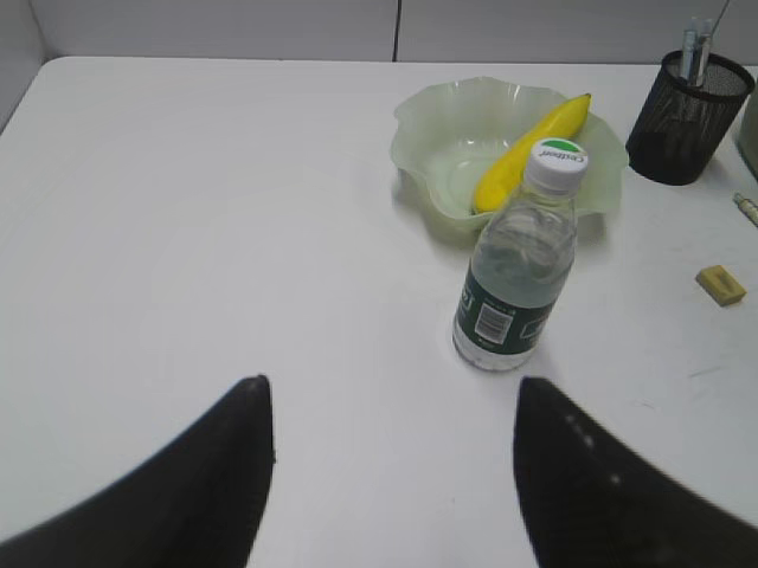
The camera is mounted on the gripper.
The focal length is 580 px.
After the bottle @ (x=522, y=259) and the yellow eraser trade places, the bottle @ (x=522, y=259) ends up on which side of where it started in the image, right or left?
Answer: right
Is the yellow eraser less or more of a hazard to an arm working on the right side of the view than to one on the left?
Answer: more
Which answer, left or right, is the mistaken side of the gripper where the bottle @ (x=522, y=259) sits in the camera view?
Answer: left
